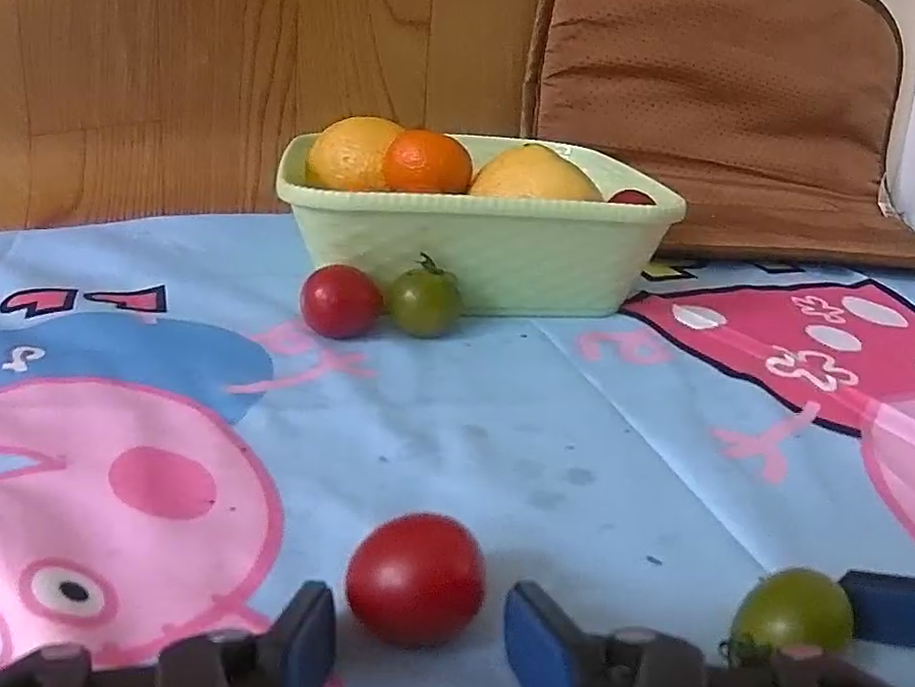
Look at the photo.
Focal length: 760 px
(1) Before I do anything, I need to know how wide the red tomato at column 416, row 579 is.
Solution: 2.9cm.
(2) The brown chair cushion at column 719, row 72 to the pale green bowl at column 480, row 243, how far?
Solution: 35.2cm.
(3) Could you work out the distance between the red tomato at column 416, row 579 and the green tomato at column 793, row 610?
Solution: 8.2cm.
